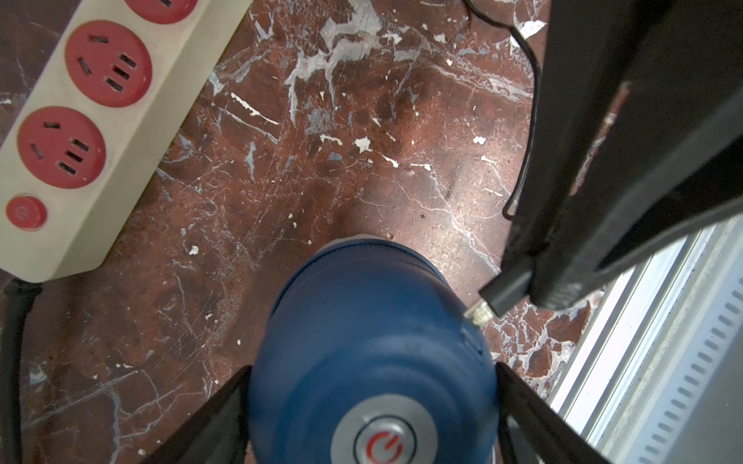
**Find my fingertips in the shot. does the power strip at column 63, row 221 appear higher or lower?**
higher

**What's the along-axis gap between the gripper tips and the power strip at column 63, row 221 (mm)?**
about 57 mm

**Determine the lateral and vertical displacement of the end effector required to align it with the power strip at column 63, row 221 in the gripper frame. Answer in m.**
left by 0.155 m, up by 0.033 m

